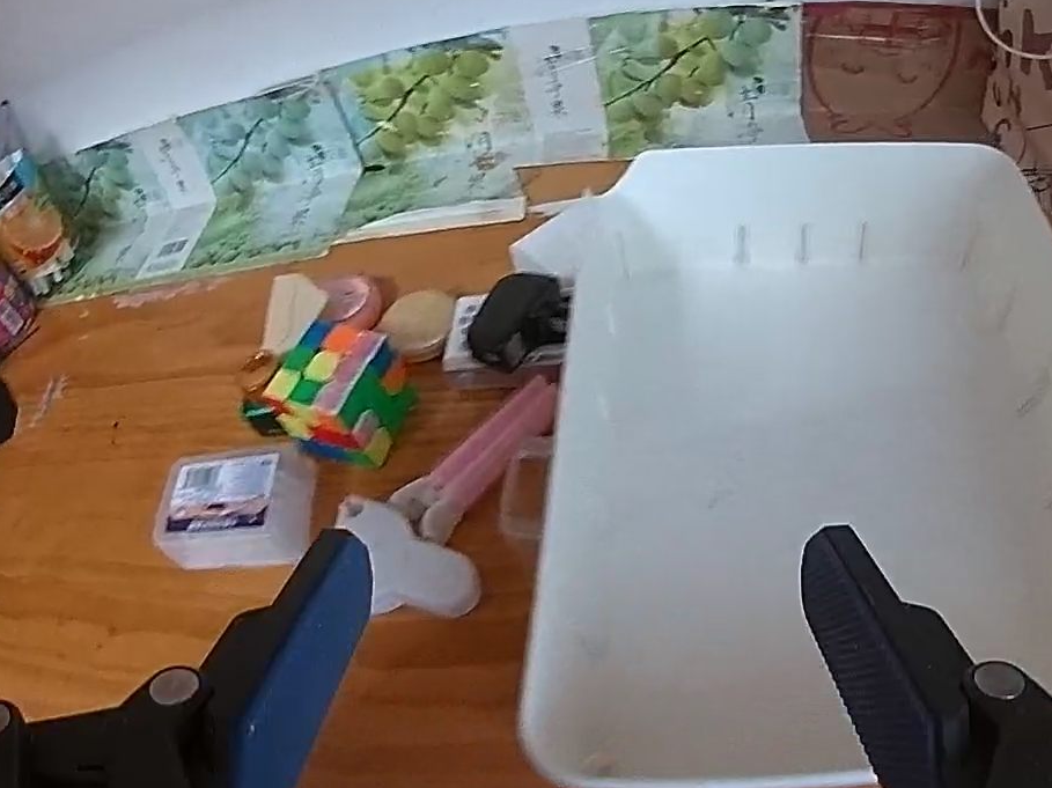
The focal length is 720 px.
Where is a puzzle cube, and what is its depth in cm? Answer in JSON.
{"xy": [337, 396], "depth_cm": 35.4}
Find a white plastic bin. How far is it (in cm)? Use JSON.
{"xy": [858, 332], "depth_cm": 39.8}
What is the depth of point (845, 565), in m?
0.096
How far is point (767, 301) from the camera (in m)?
0.424
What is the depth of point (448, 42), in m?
0.504
